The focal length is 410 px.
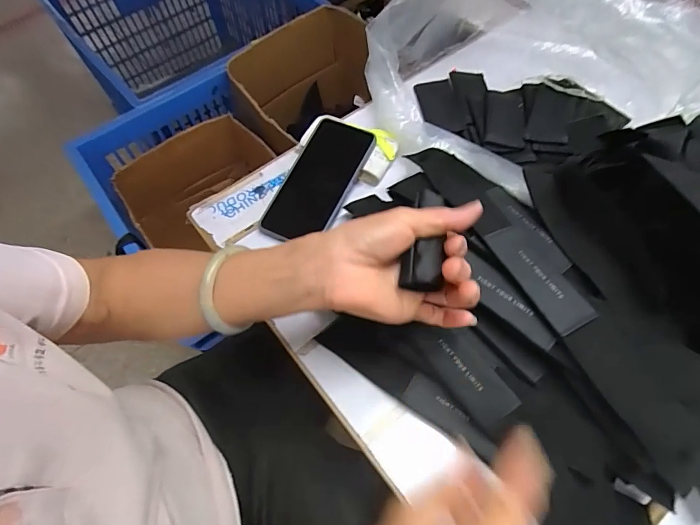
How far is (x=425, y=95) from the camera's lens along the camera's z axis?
57.3cm

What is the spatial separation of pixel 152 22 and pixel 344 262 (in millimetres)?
1729

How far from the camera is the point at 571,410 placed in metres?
0.333

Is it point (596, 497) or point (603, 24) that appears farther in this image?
point (603, 24)

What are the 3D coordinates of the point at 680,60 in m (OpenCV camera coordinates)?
(0.338, -0.206, 0.420)

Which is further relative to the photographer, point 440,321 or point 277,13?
point 277,13

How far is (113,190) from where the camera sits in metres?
0.917

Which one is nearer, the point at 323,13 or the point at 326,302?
the point at 326,302

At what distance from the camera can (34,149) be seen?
74.89 inches

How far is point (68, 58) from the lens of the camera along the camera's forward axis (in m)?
1.914

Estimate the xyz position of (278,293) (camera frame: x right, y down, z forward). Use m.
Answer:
(-0.050, 0.022, 0.289)

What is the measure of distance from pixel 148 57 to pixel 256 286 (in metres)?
1.714

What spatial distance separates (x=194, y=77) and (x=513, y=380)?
0.995m

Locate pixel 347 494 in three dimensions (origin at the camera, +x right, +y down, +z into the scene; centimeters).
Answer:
(-0.3, 24.4, 43.2)

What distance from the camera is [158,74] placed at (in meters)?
1.663

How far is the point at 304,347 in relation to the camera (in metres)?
0.410

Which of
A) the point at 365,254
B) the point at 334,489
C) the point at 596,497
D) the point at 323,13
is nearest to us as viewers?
the point at 365,254

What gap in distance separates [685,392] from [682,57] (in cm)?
33.7

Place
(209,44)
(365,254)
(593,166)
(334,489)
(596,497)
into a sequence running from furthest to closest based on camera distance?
(209,44) → (334,489) → (593,166) → (596,497) → (365,254)

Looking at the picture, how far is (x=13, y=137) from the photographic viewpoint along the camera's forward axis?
1.877 meters

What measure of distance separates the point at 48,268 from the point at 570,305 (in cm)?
39.1

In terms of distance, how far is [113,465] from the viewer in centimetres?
25.9

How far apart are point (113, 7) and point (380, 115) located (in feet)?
4.665
